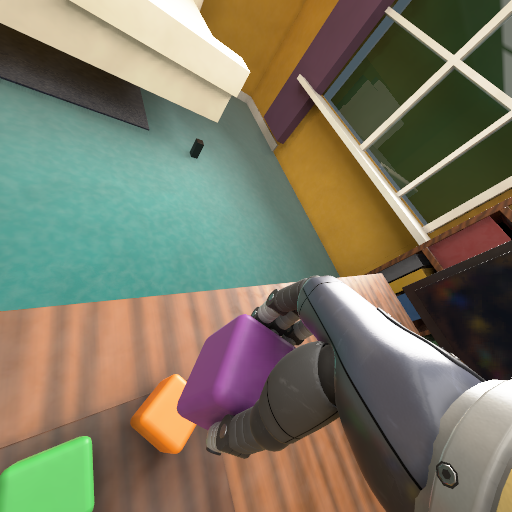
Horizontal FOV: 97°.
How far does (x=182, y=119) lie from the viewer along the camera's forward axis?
2.211 m

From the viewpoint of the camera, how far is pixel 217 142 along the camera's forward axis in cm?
237.5

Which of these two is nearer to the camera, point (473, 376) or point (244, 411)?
point (473, 376)

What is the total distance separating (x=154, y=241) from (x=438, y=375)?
141.7cm

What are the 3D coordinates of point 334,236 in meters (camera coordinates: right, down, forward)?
(0.845, -0.210, 2.436)

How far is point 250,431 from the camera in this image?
4.29 inches

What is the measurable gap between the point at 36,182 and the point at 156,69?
3.086 ft

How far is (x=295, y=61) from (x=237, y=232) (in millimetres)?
2603

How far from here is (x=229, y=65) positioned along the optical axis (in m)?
1.445

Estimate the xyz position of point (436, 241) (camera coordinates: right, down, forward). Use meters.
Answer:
(1.006, -0.081, 1.261)

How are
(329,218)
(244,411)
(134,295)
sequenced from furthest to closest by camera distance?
(329,218), (134,295), (244,411)

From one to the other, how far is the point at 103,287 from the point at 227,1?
3379 millimetres

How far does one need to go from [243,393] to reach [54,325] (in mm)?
317

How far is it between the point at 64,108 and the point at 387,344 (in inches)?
83.05

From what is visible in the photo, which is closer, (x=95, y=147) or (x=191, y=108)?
(x=95, y=147)

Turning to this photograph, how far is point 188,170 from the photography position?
1849 mm

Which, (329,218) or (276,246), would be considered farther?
(329,218)

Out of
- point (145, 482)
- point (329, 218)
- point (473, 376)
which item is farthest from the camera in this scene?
point (329, 218)

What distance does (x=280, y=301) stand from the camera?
0.165 m

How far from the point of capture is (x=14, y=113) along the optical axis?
123.4cm

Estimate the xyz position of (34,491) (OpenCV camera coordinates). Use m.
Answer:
(-0.189, 0.201, 0.193)

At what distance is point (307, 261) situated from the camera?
217.2cm

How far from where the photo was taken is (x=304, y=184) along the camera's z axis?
2.742 m
